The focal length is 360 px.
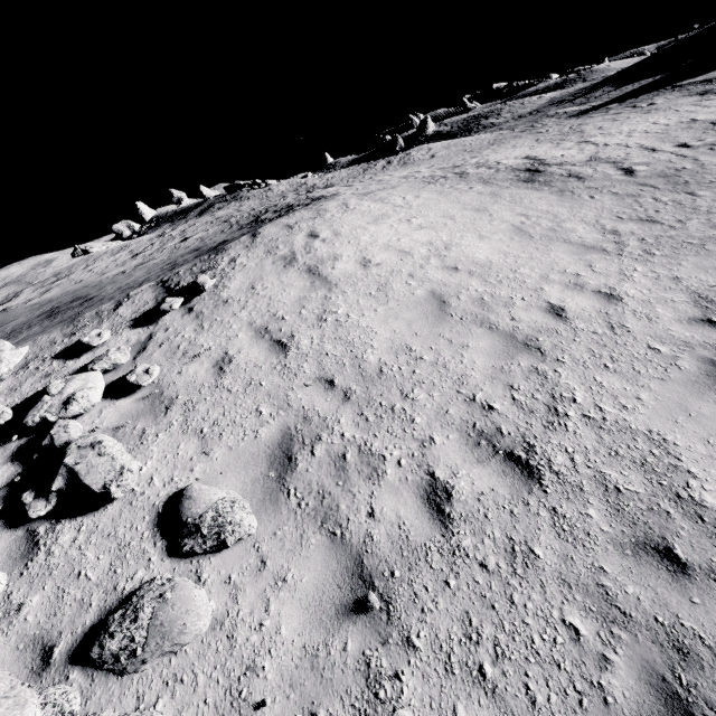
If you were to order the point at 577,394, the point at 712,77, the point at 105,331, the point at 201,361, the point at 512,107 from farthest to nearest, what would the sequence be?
the point at 512,107, the point at 712,77, the point at 105,331, the point at 201,361, the point at 577,394

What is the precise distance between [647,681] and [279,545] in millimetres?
3279

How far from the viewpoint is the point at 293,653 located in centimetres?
318

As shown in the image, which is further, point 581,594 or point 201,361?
point 201,361

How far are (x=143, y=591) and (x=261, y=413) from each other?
7.86 feet

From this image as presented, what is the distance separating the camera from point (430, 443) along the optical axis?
4.53 metres

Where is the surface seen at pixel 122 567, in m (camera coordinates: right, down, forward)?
(-2.57, 2.29, 3.91)

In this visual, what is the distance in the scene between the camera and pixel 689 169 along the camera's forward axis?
1113 cm

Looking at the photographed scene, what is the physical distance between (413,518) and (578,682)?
1753 mm

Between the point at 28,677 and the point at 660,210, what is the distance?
543 inches

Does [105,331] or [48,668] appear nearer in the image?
[48,668]

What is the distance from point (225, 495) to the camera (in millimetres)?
4305

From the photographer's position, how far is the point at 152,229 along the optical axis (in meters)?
40.1

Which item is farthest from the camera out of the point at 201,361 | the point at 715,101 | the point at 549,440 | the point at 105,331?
the point at 715,101

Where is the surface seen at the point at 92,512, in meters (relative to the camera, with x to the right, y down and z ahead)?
(-3.31, 1.93, 4.46)

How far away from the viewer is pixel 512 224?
9648mm

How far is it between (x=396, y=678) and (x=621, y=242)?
30.2 ft

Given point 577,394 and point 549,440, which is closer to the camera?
point 549,440

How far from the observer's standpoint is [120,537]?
13.7ft

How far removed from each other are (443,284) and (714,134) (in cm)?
1498

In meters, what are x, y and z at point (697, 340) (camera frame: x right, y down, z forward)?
(4.94, -0.25, 5.21)

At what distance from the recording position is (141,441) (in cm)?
523

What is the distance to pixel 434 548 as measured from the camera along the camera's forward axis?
3635 millimetres
